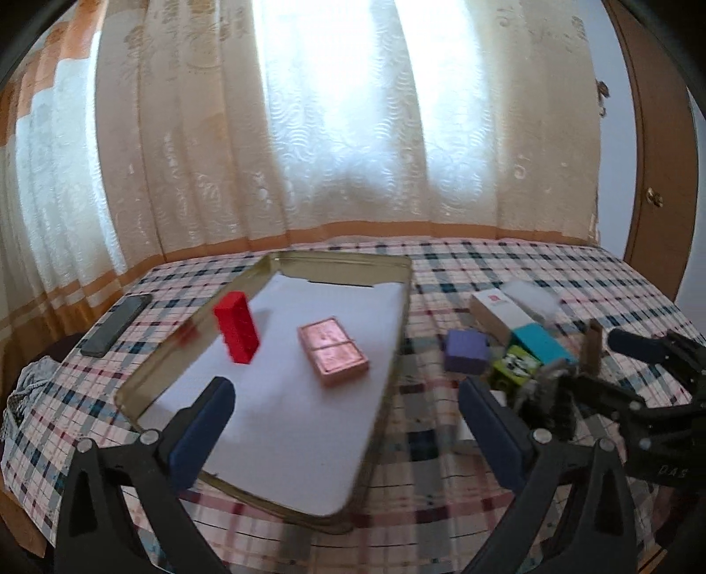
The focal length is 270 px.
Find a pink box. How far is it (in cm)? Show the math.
Position in the image: (334, 355)
Edges: (310, 362), (350, 339)
Span in pixels = sqrt((350 - 310)**2 + (362 - 339)**2) = 46 px
True span ~ 4.1 cm
Distance = focal length * true span / span in pixels = 270 * 4.1 / 46 = 24.1 cm
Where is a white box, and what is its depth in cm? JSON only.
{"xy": [493, 309], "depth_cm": 25.3}
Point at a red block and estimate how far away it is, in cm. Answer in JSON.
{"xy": [231, 311], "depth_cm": 21.3}
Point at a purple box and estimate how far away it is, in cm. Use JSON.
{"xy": [467, 353], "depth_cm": 21.3}
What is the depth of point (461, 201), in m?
0.459
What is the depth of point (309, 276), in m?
0.370
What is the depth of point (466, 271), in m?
0.383
